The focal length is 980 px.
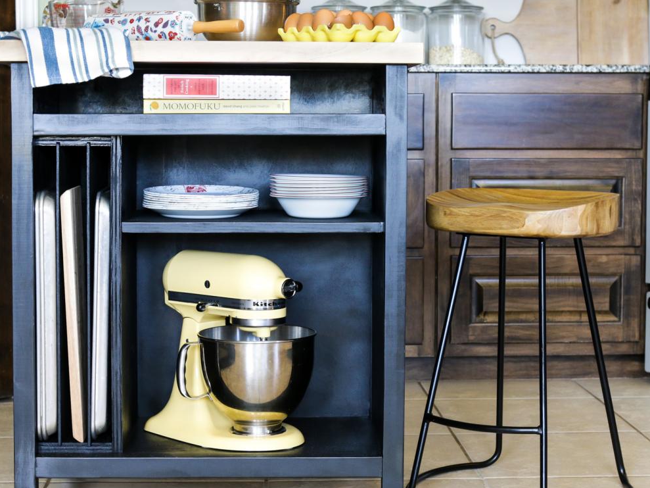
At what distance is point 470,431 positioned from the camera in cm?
260

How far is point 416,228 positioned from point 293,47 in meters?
1.44

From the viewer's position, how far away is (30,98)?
1.77 metres

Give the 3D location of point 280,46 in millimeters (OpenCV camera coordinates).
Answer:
(-78, -350, 1746)

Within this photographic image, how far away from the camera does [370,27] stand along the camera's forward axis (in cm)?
189

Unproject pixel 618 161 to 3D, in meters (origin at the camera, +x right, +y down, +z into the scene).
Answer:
(0.94, -0.26, 3.15)

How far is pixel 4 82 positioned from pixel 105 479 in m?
1.35

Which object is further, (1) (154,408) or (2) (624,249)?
(2) (624,249)

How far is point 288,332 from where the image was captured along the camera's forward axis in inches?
80.5

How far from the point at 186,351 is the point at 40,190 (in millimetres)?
430

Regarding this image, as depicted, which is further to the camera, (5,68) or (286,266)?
(5,68)

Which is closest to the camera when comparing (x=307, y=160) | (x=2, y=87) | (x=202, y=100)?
(x=202, y=100)

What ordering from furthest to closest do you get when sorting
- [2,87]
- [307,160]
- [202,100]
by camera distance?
1. [2,87]
2. [307,160]
3. [202,100]

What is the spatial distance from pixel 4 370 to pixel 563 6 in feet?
7.67

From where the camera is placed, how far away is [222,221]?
72.0 inches

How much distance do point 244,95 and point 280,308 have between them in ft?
1.39

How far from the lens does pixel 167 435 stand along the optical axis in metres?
1.98

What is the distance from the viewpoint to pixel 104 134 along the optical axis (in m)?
1.78

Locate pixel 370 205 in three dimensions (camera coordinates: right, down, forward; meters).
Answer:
(0.10, -0.08, 2.15)

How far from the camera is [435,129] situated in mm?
3101

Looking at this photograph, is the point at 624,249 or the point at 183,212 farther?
the point at 624,249

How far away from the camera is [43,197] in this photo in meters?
1.81

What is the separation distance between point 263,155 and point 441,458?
844mm
